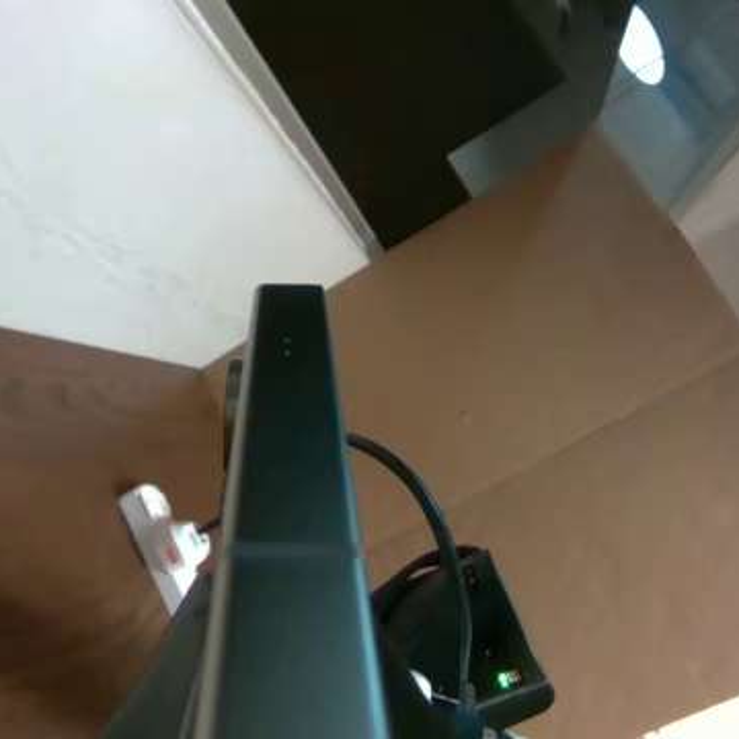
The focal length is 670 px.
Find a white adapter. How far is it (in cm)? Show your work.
Position in the image: (171, 542)
Opposite edges: (142, 556), (195, 529)
Apparent span = √((195 − 142)² + (556 − 529)²) = 59 px
True span ≈ 6.9 cm
Depth = focal length × true span ÷ apparent span = 670 × 6.9 ÷ 59 = 78.4 cm
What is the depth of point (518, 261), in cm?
108.0
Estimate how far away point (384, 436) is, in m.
1.12
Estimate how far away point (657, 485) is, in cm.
98.4
